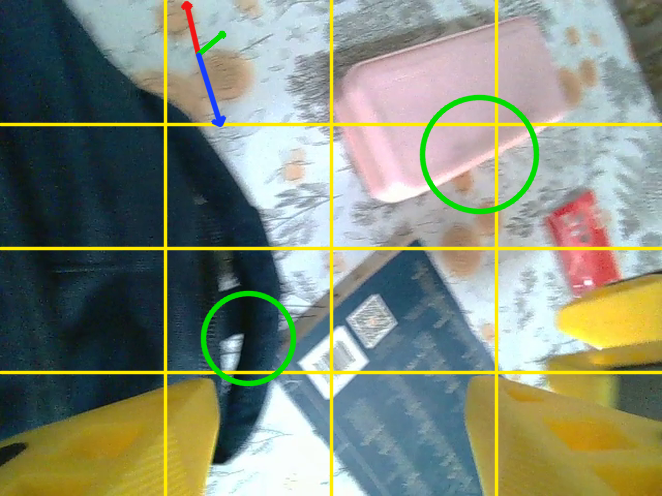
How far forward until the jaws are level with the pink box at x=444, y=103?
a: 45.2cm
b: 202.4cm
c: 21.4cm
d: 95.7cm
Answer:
c
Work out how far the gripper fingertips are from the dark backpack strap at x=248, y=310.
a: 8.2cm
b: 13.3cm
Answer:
a
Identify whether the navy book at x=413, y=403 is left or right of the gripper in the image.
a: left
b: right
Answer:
b
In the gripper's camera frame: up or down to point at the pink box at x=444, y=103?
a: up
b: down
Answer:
a
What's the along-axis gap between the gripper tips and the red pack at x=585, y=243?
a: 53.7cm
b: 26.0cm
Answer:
b
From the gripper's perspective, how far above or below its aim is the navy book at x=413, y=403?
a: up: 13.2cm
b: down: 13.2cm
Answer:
b
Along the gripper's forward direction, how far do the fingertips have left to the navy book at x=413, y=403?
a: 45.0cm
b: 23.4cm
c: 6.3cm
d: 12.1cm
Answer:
d
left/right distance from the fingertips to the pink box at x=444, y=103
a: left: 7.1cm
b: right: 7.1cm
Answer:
b
